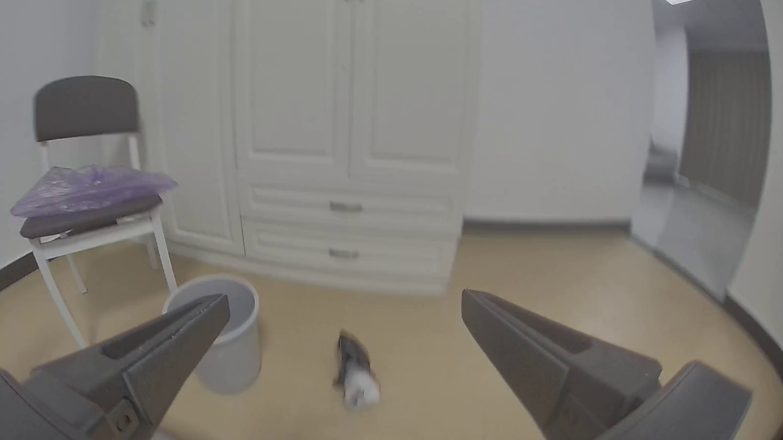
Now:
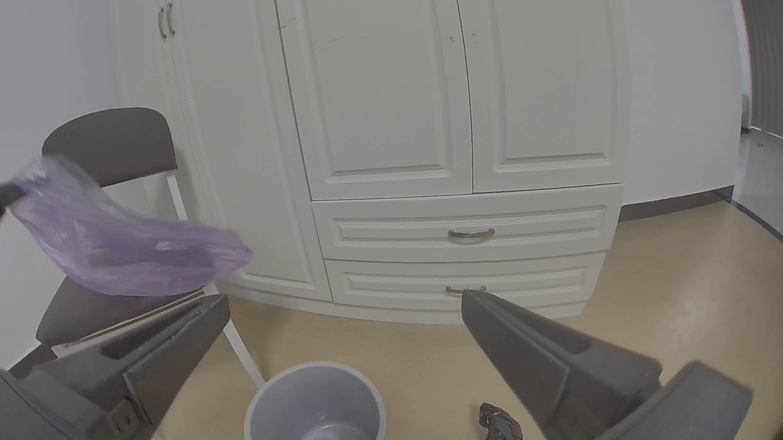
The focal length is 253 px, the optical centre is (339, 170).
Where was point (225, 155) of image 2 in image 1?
[177, 127]
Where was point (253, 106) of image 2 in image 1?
[204, 94]
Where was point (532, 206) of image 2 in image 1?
[391, 192]
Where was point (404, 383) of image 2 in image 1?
[290, 319]
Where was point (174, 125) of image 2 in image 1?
[141, 98]
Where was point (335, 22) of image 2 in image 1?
[270, 44]
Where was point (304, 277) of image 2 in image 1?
[224, 233]
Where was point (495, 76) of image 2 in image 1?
[370, 97]
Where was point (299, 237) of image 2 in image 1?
[224, 198]
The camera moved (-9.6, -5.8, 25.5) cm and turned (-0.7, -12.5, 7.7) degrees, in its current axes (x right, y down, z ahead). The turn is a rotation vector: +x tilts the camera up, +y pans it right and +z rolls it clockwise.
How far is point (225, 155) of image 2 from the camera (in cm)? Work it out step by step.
Match in image 1: (177, 127)
Lens distortion: too large to triangulate
Depth by eye ≈ 71.0 cm
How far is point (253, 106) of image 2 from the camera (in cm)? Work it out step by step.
Match in image 1: (204, 94)
Lens distortion: too large to triangulate
Depth by eye ≈ 63.2 cm
